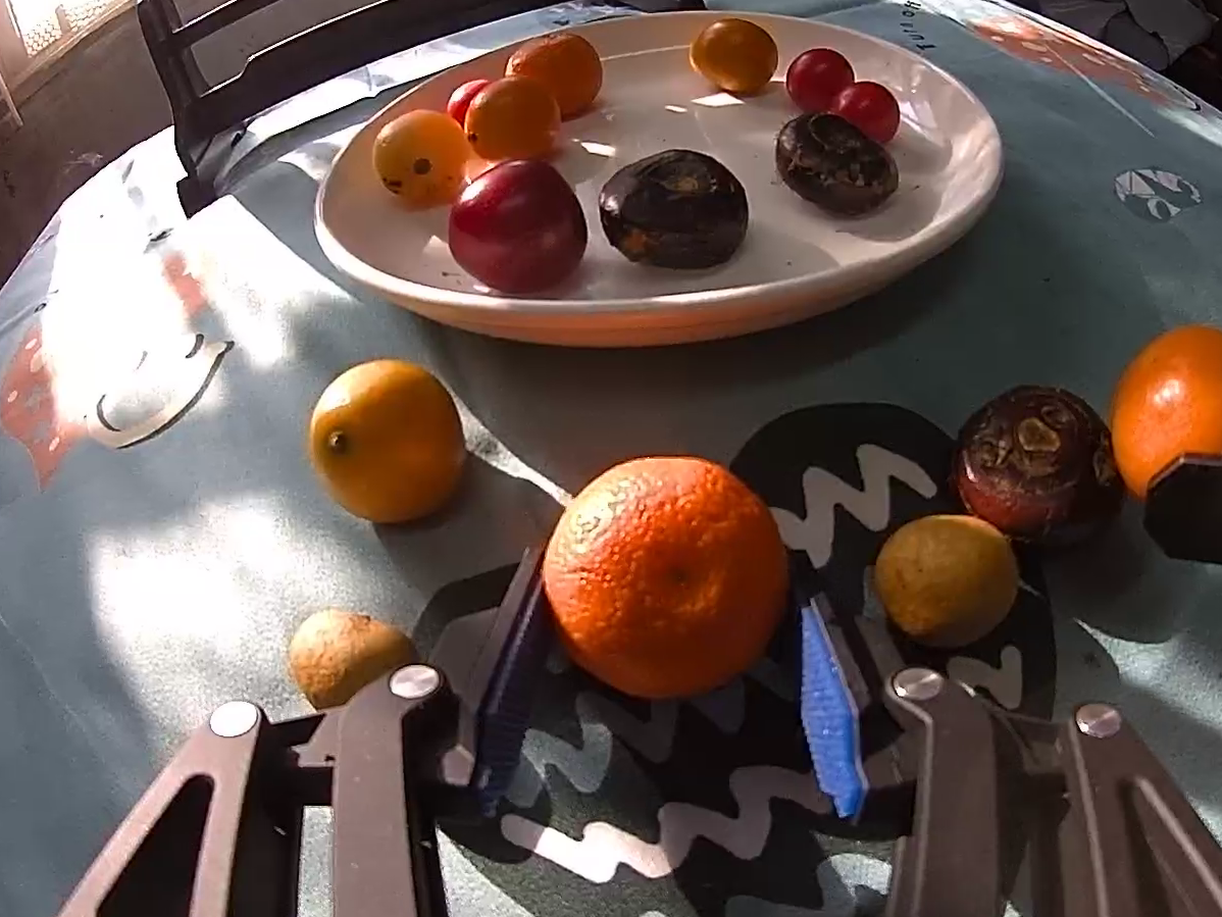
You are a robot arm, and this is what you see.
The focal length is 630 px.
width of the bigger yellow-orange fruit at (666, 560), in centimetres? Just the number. 4.1
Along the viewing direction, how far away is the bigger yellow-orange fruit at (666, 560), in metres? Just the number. 0.100
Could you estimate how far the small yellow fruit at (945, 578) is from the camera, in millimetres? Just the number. 105
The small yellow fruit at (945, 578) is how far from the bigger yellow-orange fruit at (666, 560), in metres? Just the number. 0.052
